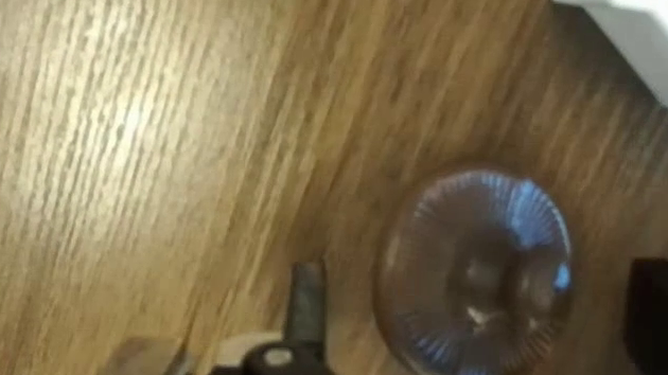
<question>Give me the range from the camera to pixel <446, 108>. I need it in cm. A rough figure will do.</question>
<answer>About 17cm from the camera.</answer>
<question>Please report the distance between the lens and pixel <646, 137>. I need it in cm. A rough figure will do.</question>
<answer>I'd say 17cm.</answer>
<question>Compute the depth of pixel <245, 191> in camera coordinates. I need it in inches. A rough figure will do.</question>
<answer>Roughly 7in.</answer>
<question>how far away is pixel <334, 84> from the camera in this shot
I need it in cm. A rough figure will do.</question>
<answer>That's 17cm.</answer>
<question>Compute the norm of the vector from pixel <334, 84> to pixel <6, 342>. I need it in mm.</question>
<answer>Around 100mm.</answer>
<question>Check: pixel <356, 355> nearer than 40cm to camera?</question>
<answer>Yep.</answer>
